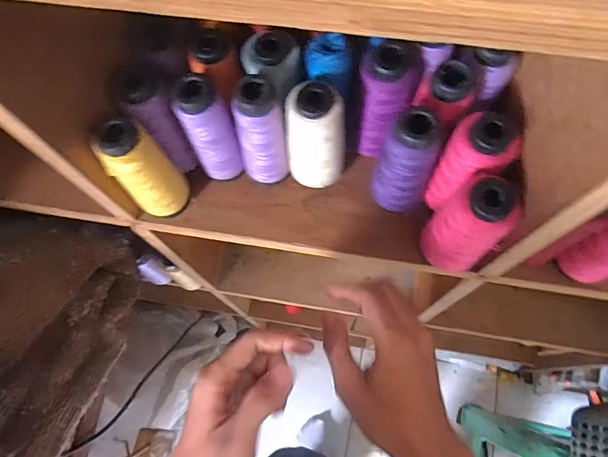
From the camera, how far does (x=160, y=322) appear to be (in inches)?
42.38

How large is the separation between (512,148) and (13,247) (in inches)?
19.64

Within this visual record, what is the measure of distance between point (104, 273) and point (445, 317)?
1.772ft

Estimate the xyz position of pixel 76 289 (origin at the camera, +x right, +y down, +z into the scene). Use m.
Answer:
(-0.246, 0.066, 0.462)

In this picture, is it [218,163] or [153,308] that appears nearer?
[218,163]

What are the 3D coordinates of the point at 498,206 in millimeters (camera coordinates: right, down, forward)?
(131, -14, 286)

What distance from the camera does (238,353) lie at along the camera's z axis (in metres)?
0.289

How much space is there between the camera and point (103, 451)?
3.032ft

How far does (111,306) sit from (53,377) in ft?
0.322

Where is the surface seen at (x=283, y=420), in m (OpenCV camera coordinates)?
(-0.060, 0.552, 1.223)

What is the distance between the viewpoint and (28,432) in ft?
1.375

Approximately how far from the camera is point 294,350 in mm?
301

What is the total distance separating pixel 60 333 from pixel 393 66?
42.4cm

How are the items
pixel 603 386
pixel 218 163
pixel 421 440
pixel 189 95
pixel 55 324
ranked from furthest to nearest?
pixel 603 386 > pixel 55 324 > pixel 218 163 > pixel 189 95 > pixel 421 440

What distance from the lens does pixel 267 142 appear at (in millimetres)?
353

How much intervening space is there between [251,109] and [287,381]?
0.650 feet

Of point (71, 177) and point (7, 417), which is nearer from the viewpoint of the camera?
point (71, 177)

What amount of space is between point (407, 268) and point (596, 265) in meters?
0.352

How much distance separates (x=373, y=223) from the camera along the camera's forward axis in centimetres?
39.5

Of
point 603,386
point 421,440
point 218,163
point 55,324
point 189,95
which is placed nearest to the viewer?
point 421,440

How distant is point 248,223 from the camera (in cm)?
40.5

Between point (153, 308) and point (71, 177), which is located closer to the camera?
point (71, 177)

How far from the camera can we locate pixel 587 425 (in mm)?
704
